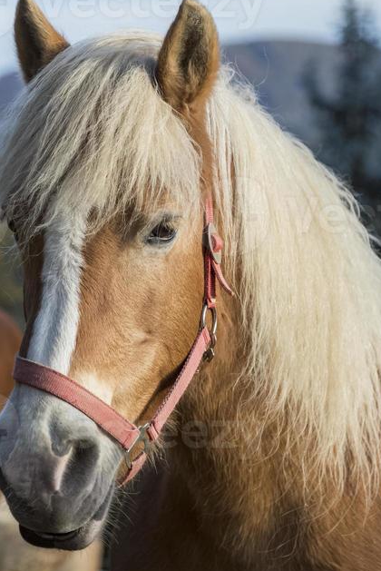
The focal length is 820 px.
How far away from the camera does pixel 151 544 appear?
2443 millimetres

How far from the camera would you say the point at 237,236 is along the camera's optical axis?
2167 millimetres

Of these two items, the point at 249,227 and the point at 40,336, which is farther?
the point at 249,227

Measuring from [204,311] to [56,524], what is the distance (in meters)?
0.61

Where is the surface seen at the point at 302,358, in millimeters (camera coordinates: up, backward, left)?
(-192, -2225, -298)

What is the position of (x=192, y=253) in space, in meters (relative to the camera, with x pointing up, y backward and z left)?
(0.08, -2.02, -0.01)

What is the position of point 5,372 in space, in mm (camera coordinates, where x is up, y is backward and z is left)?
(-467, -4405, 992)

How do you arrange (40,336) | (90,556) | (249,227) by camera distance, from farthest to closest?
1. (90,556)
2. (249,227)
3. (40,336)

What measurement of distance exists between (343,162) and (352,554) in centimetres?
1057

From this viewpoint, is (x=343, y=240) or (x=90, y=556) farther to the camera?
(x=90, y=556)

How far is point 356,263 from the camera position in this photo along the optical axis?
2373 mm

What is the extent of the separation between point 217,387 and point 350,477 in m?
0.44

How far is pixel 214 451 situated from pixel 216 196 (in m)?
0.68

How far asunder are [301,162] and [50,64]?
77 centimetres

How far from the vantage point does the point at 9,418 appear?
179 centimetres

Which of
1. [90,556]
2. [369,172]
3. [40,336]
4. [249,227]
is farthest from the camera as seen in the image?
[369,172]

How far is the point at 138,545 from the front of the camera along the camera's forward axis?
8.18 ft

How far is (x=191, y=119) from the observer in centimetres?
208

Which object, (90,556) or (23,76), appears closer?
(23,76)

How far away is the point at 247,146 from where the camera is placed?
2189 mm

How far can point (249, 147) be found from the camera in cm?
219

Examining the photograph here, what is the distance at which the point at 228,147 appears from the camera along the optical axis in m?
2.17

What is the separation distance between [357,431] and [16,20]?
1.49 metres
